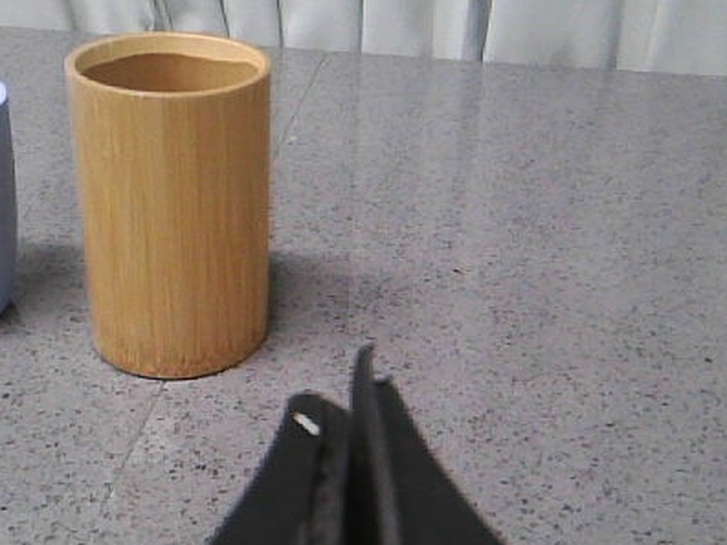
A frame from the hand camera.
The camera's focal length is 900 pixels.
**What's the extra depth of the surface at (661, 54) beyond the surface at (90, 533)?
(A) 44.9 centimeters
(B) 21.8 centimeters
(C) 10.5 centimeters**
A

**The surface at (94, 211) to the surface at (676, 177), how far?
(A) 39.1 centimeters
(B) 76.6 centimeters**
A

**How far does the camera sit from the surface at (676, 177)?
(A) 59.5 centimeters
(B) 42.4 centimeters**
A

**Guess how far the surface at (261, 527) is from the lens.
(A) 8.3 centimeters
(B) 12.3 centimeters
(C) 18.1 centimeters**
A

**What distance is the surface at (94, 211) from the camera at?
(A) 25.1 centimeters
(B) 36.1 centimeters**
B

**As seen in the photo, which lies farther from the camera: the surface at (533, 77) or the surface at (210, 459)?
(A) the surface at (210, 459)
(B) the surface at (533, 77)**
B

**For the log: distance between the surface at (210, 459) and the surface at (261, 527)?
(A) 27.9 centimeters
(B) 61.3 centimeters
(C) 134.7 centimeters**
A

